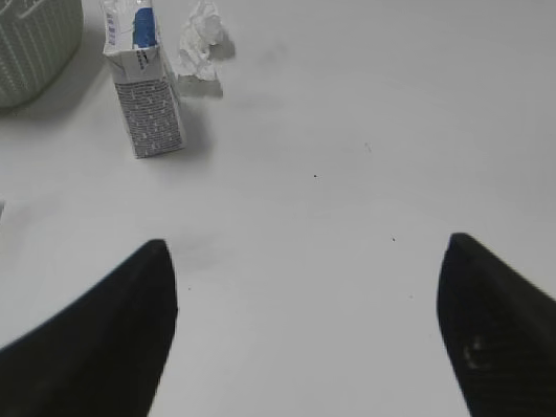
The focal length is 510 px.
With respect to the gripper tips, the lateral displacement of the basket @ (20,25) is 20 centimetres to the left.
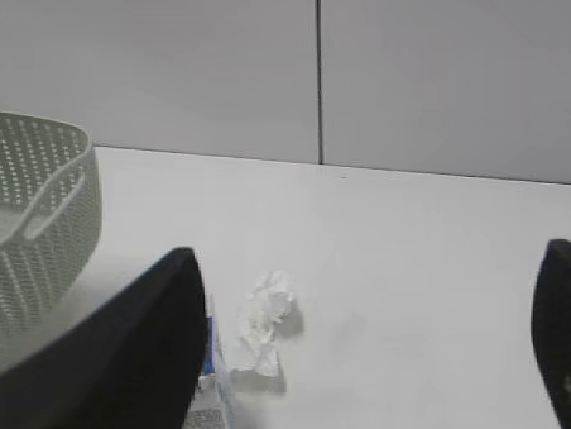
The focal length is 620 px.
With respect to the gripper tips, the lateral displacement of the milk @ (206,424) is 9 centimetres to the left.
